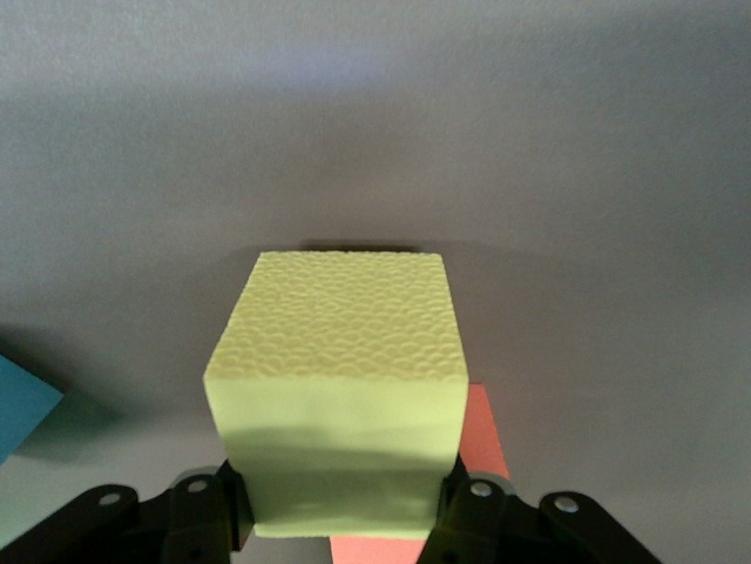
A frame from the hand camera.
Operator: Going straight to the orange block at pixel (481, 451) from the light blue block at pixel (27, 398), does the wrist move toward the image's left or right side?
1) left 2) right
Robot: 2
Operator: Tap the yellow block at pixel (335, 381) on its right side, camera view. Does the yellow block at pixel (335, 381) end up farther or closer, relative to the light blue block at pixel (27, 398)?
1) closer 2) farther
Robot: 1
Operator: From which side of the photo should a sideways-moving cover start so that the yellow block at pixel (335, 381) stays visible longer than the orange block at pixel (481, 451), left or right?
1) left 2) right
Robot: 2
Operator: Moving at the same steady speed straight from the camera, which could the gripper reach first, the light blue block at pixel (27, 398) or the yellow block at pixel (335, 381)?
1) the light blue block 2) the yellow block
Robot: 2
